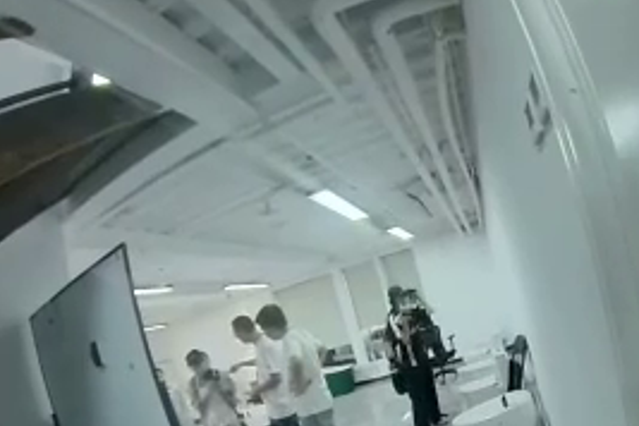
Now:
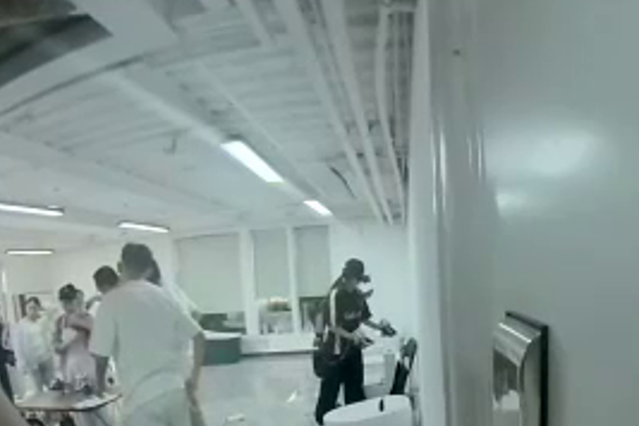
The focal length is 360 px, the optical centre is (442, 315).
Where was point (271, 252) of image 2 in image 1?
[364, 284]
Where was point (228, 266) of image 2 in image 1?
[328, 306]
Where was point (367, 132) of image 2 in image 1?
[438, 153]
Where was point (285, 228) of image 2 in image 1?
[373, 259]
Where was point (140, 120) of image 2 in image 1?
[230, 192]
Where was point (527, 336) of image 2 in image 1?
out of view
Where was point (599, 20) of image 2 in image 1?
out of view
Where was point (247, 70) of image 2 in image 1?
[318, 125]
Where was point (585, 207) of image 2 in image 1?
out of view
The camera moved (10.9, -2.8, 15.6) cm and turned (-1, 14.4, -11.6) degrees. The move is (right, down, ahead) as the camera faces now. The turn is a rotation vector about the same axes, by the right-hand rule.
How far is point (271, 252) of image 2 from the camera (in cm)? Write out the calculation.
Same point in image 1: (364, 284)
Lens distortion: too large to triangulate
Depth by eye ≈ 420.8 cm
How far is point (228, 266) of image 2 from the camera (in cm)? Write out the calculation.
Same point in image 1: (328, 306)
Lens distortion: too large to triangulate
Depth by eye ≈ 415.6 cm
